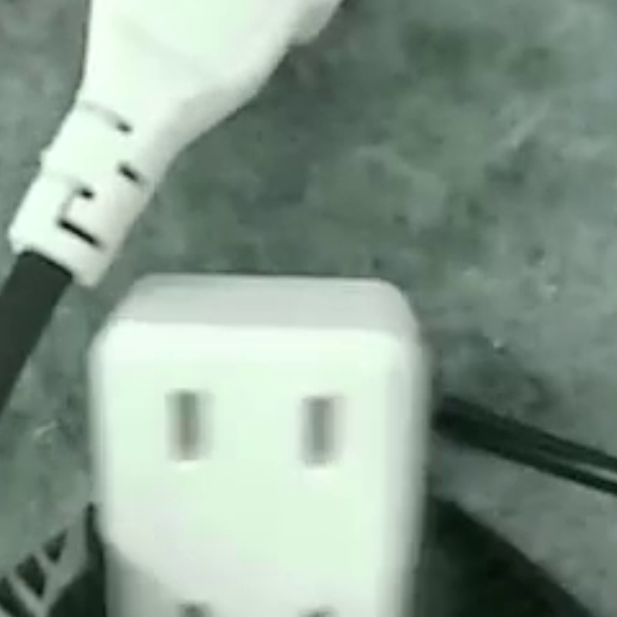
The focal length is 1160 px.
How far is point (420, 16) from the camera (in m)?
0.13
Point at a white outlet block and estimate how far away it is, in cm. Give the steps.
Position in the image: (263, 402)
Opposite edges: (106, 537), (417, 537)
Size in the image = 417 - 106 = 311 px
Real size ≈ 2.9 cm
Distance from the camera = focal length · real size / size in the image = 1160 · 2.9 / 311 = 10.8 cm
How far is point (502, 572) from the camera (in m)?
0.11
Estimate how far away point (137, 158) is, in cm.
10.8
